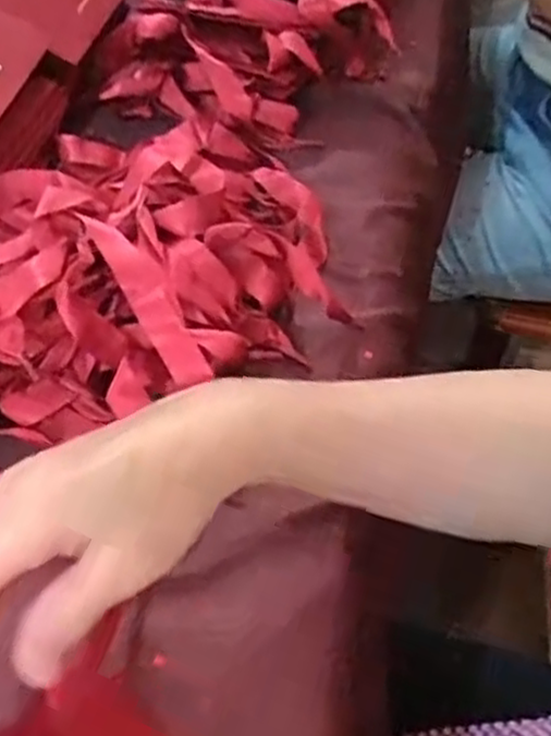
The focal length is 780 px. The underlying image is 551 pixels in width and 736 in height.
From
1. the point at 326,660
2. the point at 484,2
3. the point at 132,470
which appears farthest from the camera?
the point at 484,2

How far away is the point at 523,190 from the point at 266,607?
2.039ft

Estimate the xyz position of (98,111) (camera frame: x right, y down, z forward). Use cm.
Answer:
(-13.6, -19.6, 58.6)

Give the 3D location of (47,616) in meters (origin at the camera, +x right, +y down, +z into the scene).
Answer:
(-0.083, 0.090, 0.289)

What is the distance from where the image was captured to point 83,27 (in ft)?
1.910

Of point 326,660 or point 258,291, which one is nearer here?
point 326,660

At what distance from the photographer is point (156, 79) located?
572 millimetres

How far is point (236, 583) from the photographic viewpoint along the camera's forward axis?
0.403 m

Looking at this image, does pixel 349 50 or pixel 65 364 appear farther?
pixel 349 50

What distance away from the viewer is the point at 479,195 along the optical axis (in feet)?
2.865

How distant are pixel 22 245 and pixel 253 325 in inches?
5.63

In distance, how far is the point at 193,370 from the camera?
1.372ft

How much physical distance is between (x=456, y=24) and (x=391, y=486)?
2.493 ft

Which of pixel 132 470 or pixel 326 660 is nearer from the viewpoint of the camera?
pixel 132 470

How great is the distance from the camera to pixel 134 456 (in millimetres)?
300

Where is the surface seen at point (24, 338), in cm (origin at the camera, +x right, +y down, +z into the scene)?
(-14.2, -1.7, 44.0)

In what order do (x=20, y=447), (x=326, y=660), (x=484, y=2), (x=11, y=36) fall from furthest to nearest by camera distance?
(x=484, y=2) → (x=11, y=36) → (x=20, y=447) → (x=326, y=660)

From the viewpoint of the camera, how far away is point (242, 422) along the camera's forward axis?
311 millimetres

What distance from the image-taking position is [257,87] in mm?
561

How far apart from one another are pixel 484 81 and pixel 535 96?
0.174 meters

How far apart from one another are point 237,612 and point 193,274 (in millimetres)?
182

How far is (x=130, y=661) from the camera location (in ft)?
1.206

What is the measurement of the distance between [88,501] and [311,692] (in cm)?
16.1
